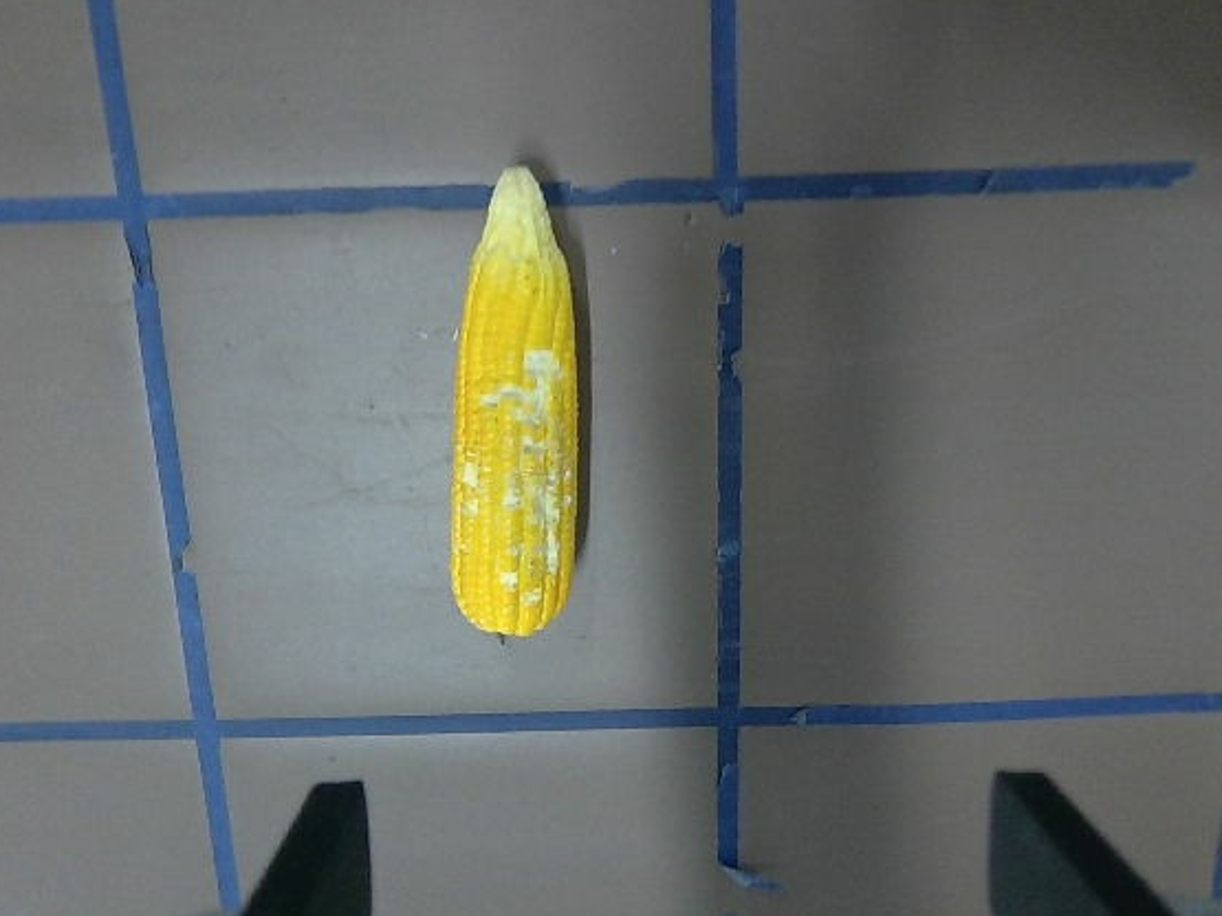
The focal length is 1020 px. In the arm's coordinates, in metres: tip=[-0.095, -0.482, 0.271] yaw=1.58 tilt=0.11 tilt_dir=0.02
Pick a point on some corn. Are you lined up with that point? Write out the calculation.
Corn: at (514, 408)
Where the gripper would land: (623, 423)
Offset right in the image ≈ -0.042 m
Offset up in the image ≈ 0.016 m
Image right, in the arm's axes = (cos(yaw), sin(yaw)) = (cos(1.58), sin(1.58)) = (-0.009, 1.000)
Image up, in the arm's axes = (-sin(yaw), cos(yaw)) = (-1.000, -0.009)
Move = offset right · image right + offset up · image up = -0.042 · (-0.009, 1.000) + 0.016 · (-1.000, -0.009) = (-0.016, -0.042) m
Goal = tip + move = (-0.095, -0.482) + (-0.016, -0.042) = (-0.111, -0.524) m
Distance to move = √((-0.016)² + (-0.042)²) = 0.045 m
Lined up (within 0.02 m)? 0.045 ≥ 0.02, so no
